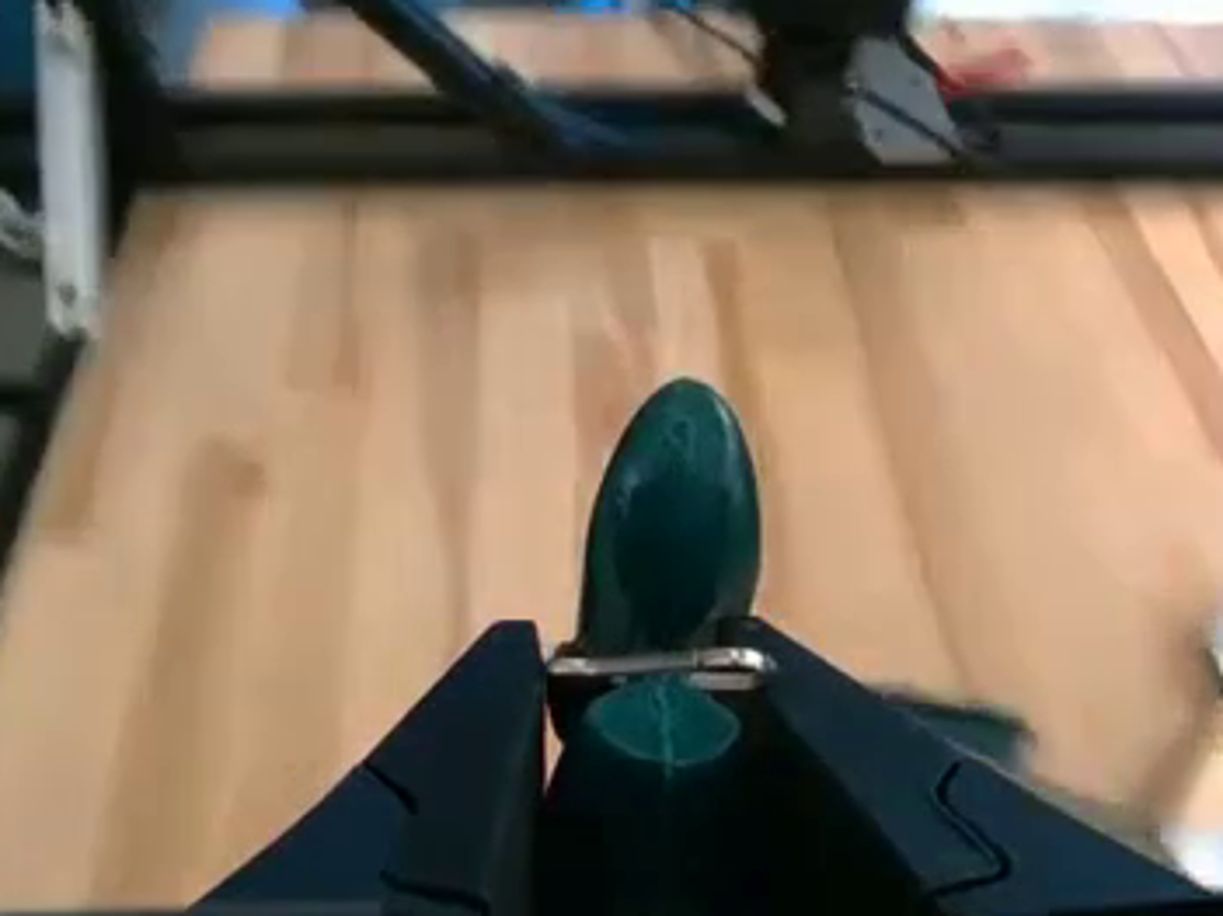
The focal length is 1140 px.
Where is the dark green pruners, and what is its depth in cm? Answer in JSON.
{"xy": [660, 548], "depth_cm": 9.9}
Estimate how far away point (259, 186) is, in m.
0.616
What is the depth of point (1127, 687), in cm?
42.5
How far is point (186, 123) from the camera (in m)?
0.631
